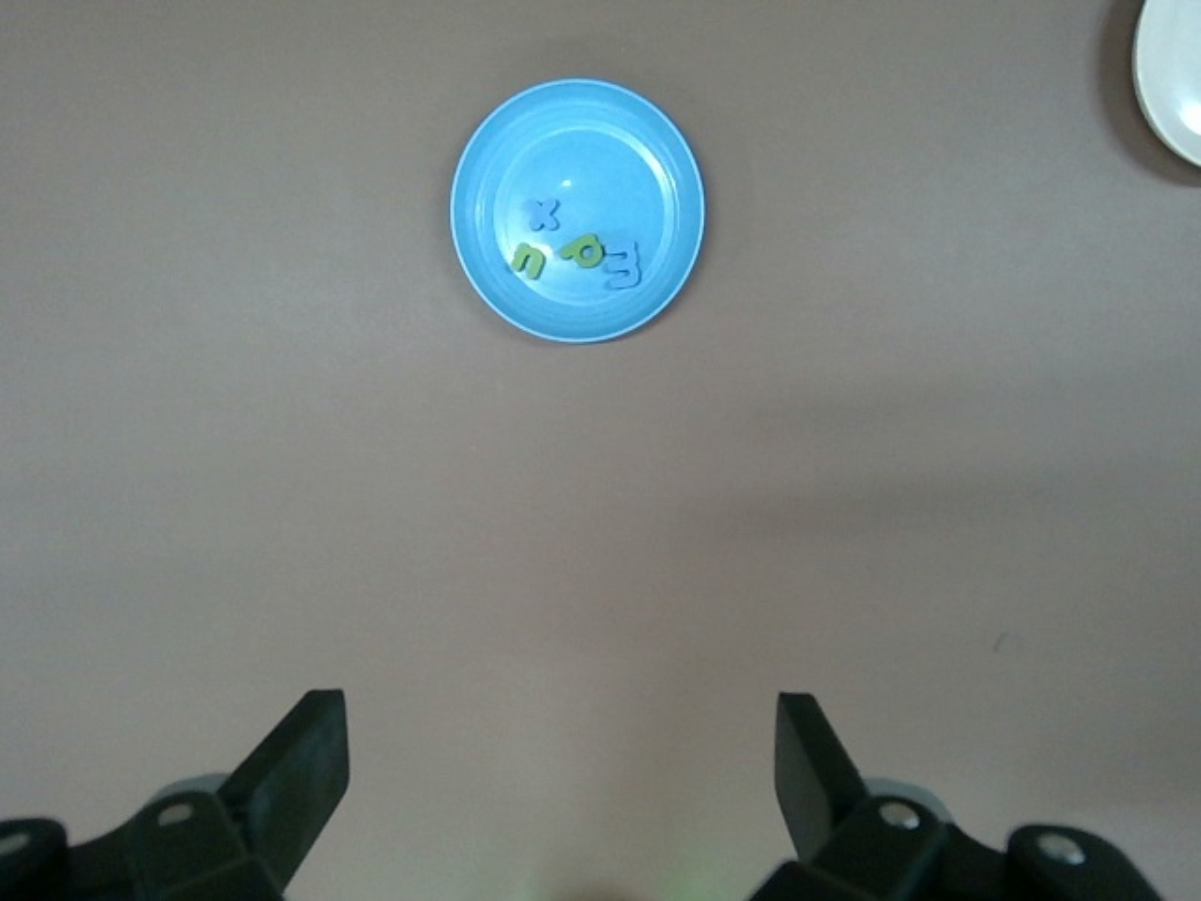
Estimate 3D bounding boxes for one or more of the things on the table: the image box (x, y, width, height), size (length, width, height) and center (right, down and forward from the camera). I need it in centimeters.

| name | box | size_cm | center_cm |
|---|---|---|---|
| blue plate | [450, 79, 254, 263] | [19.5, 19.4, 2.0] | [-1.8, -18.9, 58.4] |

